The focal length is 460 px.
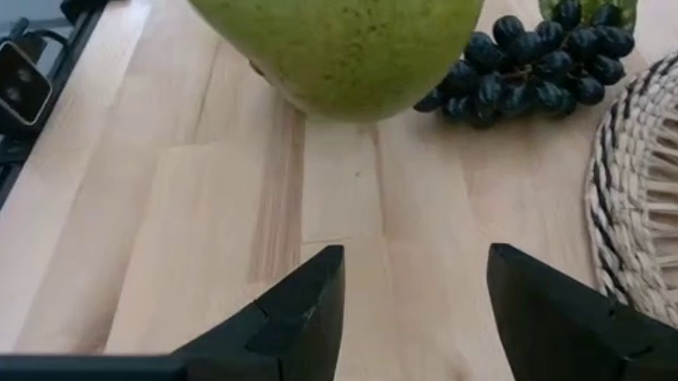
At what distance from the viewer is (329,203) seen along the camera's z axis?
25.8 centimetres

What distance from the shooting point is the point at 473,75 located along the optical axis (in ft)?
0.811

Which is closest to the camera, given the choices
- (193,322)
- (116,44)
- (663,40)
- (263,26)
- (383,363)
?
(263,26)

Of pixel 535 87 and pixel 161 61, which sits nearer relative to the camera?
pixel 535 87

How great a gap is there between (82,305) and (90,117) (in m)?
0.144

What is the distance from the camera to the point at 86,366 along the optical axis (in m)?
0.036

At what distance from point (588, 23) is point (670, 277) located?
0.161m

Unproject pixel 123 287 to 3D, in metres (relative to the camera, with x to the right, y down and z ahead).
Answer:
(-0.111, 0.050, 0.243)

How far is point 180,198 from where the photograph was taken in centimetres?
27.3

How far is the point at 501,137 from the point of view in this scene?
269 millimetres

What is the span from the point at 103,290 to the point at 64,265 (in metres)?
0.032

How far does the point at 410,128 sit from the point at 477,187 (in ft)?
0.195

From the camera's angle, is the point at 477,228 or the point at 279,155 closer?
the point at 477,228

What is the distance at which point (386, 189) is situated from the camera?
25.8 cm

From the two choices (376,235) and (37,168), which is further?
(37,168)

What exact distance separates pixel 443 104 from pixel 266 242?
0.422 ft

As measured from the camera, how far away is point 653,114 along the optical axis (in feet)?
0.853

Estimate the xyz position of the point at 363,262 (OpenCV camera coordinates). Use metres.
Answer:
(0.013, 0.037, 0.233)

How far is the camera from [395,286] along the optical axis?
224 mm

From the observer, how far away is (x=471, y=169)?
0.258 m

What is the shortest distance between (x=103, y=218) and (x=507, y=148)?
24.0 centimetres

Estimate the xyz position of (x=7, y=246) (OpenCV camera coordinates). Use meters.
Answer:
(-0.186, 0.032, 0.269)

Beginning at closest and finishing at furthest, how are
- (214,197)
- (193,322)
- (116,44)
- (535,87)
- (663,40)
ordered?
(193,322) < (535,87) < (214,197) < (663,40) < (116,44)
